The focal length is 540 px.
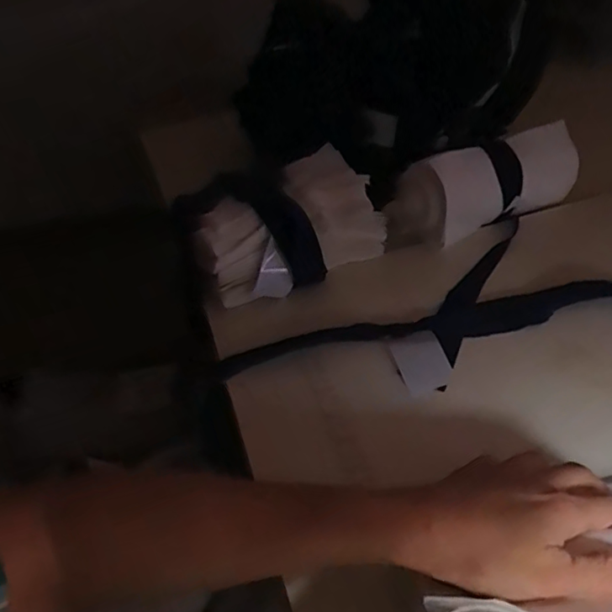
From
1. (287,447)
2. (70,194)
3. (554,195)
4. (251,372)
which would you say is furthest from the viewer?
(70,194)

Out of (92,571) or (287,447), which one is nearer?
(92,571)

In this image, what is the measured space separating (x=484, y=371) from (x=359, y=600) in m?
0.22

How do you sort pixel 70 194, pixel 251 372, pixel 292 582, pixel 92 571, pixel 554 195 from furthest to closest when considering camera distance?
1. pixel 70 194
2. pixel 554 195
3. pixel 251 372
4. pixel 292 582
5. pixel 92 571

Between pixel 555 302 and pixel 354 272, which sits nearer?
pixel 555 302

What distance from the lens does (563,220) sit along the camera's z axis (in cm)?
59.2

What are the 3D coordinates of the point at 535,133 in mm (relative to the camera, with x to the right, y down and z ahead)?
(246, -185, 583)

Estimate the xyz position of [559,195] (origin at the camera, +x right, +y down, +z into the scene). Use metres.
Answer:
(0.293, -0.128, 0.629)

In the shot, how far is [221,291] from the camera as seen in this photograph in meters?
0.52

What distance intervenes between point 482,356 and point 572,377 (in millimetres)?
73

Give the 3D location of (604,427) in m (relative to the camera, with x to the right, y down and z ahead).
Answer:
(0.234, 0.095, 0.427)

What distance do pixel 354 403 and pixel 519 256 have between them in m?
0.25

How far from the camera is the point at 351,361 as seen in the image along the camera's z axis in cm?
47.6

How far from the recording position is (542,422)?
0.43 metres

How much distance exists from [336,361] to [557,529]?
0.23 m

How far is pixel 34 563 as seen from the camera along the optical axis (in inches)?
10.80

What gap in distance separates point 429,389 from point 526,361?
9.1 centimetres

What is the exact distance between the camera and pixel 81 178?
821 millimetres

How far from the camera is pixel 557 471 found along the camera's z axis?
32.8 cm

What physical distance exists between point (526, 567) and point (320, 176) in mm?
400

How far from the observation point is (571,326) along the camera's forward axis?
490mm

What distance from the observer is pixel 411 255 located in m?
0.59

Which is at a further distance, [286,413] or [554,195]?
[554,195]
